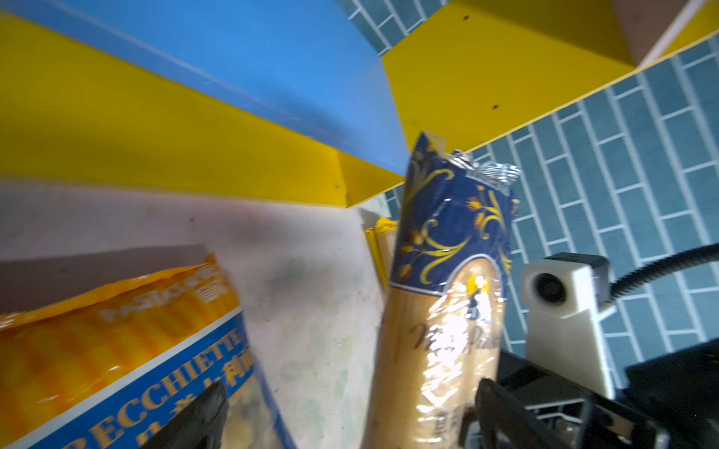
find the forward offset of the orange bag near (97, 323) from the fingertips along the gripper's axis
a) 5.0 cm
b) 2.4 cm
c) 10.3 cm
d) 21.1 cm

a

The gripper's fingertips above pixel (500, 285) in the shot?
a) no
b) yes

a

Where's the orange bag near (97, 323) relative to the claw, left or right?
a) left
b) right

a

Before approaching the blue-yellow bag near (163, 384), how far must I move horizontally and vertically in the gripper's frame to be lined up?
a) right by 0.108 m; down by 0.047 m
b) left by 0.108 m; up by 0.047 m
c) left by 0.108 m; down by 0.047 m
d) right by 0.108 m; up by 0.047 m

c

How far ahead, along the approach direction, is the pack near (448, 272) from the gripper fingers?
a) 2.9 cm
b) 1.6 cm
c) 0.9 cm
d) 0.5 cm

a

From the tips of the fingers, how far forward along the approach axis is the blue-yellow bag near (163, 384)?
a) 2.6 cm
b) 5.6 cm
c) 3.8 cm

c

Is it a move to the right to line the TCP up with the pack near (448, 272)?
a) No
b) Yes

b

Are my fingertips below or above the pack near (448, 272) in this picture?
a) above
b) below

b

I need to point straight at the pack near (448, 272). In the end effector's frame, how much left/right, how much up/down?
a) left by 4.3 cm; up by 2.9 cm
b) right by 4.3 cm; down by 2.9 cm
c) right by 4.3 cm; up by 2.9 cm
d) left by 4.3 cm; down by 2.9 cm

c

